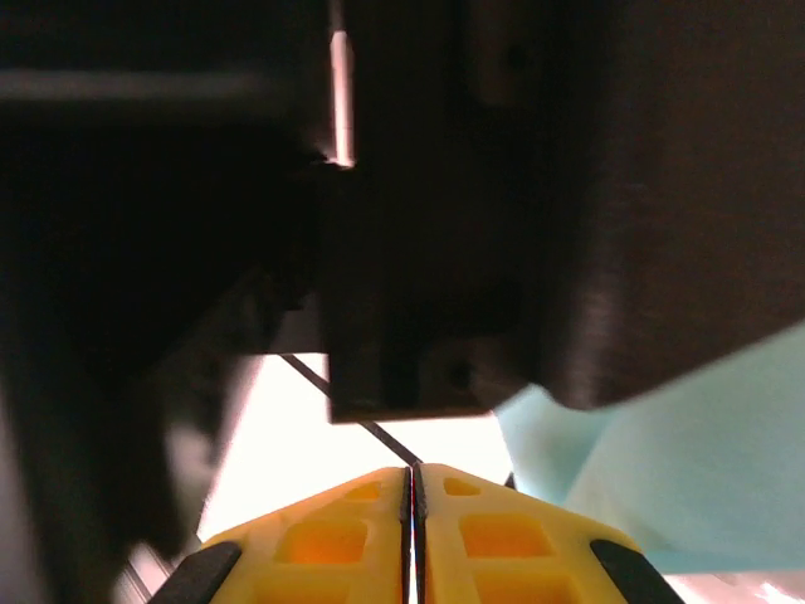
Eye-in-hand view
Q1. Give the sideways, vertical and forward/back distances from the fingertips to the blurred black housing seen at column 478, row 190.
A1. right by 0.004 m, up by 0.063 m and back by 0.028 m

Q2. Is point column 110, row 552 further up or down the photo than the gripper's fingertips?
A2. down

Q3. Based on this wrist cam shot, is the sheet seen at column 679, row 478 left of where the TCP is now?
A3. no

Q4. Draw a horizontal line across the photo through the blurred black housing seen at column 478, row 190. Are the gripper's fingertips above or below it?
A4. below

